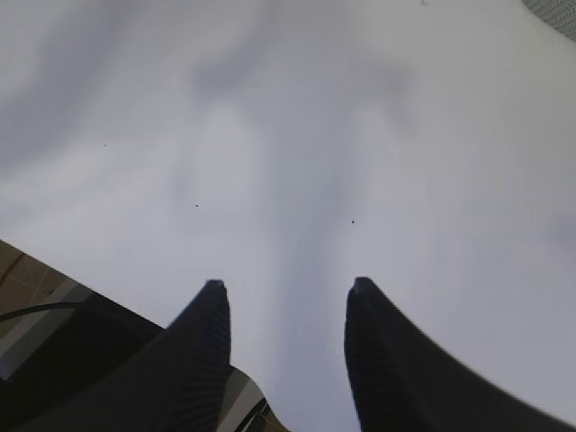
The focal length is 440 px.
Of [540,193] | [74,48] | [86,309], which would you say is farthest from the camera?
[86,309]

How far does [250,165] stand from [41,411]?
13.89 inches

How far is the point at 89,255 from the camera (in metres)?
0.375

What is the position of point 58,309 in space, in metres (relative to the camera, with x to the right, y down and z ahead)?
(-0.233, 0.110, 0.447)

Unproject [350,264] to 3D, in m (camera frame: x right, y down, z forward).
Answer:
(0.049, 0.052, 0.357)

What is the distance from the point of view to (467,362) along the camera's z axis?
0.350m

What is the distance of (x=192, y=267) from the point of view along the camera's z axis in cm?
36.7

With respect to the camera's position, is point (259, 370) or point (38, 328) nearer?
point (259, 370)

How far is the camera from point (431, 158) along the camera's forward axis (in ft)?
1.157

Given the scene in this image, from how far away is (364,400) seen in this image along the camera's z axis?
3.94 inches

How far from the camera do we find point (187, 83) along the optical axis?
14.52 inches

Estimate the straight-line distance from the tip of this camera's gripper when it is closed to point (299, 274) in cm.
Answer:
24.2

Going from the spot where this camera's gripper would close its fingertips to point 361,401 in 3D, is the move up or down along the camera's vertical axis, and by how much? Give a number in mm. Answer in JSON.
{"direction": "down", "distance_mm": 21}

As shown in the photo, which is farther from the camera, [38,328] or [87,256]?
[38,328]

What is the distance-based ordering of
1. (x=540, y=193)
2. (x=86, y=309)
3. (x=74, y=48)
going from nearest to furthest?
(x=540, y=193)
(x=74, y=48)
(x=86, y=309)

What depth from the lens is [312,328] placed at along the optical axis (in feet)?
1.178

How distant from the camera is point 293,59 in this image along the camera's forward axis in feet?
1.187

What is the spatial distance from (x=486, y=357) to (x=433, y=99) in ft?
0.680

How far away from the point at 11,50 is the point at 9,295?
1092mm

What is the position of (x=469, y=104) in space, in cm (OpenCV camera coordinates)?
(14.2, -7.5, 35.1)

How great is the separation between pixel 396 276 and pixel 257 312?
11.6cm

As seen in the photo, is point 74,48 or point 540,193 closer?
point 540,193

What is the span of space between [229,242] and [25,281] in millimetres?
1123

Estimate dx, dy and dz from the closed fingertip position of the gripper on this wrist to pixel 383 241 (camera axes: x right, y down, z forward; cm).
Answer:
(7.7, 0.8, 23.4)

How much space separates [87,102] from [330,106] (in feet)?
0.672

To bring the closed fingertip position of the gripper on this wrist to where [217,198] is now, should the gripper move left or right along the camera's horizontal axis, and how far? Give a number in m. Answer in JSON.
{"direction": "left", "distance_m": 0.059}

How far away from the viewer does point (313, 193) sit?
36.0 cm
